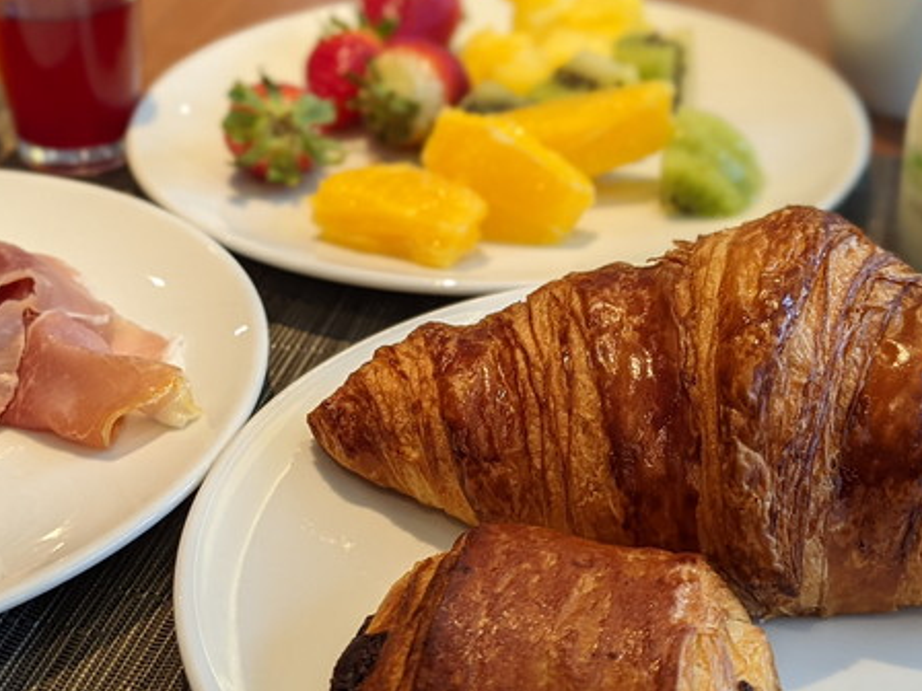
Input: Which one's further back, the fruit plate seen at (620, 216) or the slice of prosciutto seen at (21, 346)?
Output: That would be the fruit plate.
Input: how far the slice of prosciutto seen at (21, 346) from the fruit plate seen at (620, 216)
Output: approx 16.4 cm
